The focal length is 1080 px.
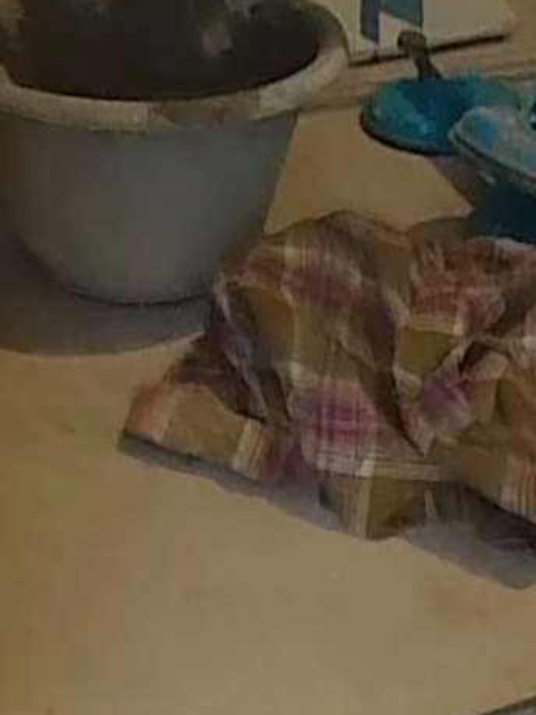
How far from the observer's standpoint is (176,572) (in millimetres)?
543

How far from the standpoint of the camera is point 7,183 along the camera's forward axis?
65.6 cm

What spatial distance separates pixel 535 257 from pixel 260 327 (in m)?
0.198

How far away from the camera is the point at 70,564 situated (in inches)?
21.18

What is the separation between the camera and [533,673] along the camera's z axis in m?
0.516

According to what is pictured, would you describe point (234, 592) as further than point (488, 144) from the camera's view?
No

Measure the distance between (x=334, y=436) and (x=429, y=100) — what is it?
44.0 cm

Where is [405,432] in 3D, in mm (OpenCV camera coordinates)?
(71, 39, 560)

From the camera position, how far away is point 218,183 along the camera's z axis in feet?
2.092

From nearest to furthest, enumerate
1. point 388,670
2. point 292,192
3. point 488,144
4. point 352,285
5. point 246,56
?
point 388,670, point 352,285, point 488,144, point 246,56, point 292,192

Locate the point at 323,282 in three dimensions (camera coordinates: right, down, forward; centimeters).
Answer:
(3.1, -4.2, 61.4)

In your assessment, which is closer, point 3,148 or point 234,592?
point 234,592

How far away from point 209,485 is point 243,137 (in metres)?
0.195

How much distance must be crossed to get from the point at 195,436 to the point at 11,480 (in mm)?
103

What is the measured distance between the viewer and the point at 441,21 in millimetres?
1129

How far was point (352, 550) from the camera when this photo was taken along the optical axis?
56.2 cm

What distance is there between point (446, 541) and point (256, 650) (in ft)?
0.407

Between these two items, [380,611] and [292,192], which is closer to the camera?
[380,611]

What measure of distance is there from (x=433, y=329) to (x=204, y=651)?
0.733 feet

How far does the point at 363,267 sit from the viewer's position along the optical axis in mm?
627

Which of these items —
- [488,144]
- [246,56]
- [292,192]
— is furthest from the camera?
[292,192]

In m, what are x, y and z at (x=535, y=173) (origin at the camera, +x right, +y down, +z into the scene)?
(0.171, -0.117, 0.709)

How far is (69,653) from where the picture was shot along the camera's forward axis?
0.495m
